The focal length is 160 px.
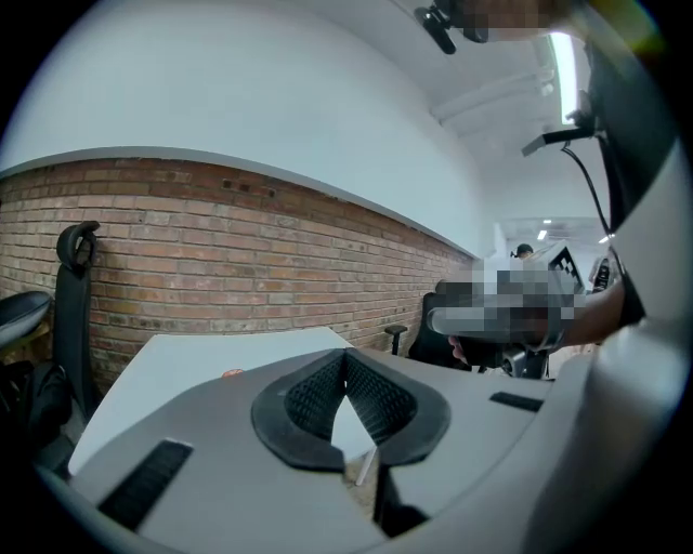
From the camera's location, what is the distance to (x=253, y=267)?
61.7cm

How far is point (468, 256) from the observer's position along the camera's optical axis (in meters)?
2.181

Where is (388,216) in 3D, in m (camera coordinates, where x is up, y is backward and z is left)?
(0.365, -0.982, -0.263)

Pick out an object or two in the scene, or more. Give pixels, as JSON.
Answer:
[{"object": "apple", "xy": [231, 373]}]

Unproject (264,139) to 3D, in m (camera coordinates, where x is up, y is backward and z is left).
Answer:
(0.493, -0.456, 0.295)

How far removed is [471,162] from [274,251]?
3.028 meters

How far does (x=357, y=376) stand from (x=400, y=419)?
3.7cm

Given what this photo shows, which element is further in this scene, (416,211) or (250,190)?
(416,211)

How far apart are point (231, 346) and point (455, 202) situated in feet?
6.731

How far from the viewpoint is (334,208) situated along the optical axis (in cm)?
80.3

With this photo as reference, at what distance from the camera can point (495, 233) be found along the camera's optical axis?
2251mm

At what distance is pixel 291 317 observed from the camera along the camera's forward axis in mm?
729

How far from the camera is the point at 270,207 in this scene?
0.627 metres

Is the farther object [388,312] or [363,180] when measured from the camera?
[388,312]

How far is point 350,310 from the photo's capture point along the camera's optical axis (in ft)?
3.029

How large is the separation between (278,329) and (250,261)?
1.074 ft

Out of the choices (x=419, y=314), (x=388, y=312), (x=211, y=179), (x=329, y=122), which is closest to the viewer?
(x=211, y=179)

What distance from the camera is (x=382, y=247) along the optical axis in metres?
1.032
